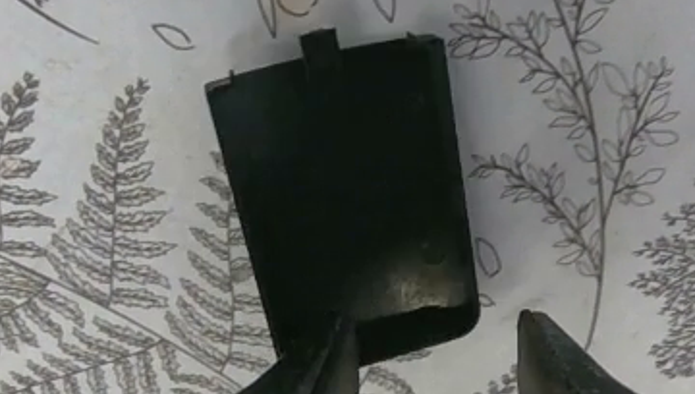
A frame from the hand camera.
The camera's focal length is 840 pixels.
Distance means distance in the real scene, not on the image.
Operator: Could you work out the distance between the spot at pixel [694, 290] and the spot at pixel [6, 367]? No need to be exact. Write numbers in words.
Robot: Thirteen centimetres.
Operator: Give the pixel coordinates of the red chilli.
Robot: Not in the image.
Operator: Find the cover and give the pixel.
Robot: [344, 188]
